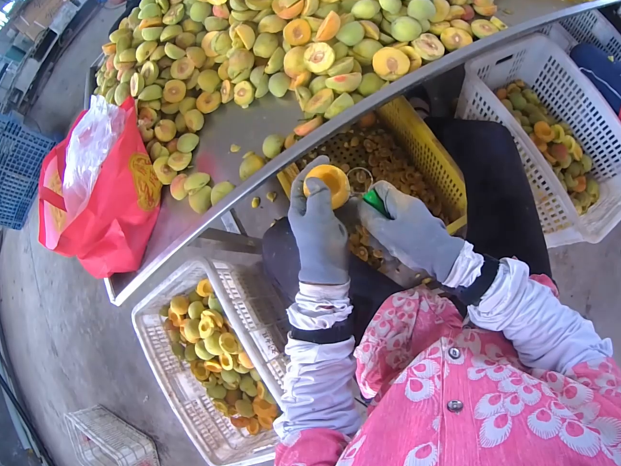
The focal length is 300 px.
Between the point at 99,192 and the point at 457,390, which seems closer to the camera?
the point at 457,390

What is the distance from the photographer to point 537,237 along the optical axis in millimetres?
415

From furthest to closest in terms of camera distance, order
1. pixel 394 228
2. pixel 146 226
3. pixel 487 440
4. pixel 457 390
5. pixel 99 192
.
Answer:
1. pixel 146 226
2. pixel 99 192
3. pixel 394 228
4. pixel 457 390
5. pixel 487 440

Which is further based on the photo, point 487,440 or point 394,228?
point 394,228

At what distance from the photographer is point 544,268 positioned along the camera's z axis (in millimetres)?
415

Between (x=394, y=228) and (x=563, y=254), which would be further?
(x=563, y=254)

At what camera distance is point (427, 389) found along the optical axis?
10.37 inches

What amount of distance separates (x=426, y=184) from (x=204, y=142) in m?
0.616

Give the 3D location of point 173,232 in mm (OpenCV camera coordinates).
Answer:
(-306, -3, 607)

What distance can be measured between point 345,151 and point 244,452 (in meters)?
0.971

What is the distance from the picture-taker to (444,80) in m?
0.858

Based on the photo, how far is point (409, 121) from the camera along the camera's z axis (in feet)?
2.059

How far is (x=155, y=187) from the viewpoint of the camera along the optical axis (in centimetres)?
56.1

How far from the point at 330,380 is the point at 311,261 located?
0.144 meters

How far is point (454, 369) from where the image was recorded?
0.254 metres

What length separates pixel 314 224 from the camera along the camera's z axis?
0.327m

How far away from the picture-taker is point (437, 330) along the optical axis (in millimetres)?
379

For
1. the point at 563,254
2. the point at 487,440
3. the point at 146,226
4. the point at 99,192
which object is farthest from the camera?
the point at 563,254

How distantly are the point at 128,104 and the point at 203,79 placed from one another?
18.7cm

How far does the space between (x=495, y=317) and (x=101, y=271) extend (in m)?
0.758

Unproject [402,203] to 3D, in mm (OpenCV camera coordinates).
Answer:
(103, -34, 320)

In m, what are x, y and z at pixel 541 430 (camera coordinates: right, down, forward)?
(0.168, 0.151, 0.133)

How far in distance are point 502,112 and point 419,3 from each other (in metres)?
0.313
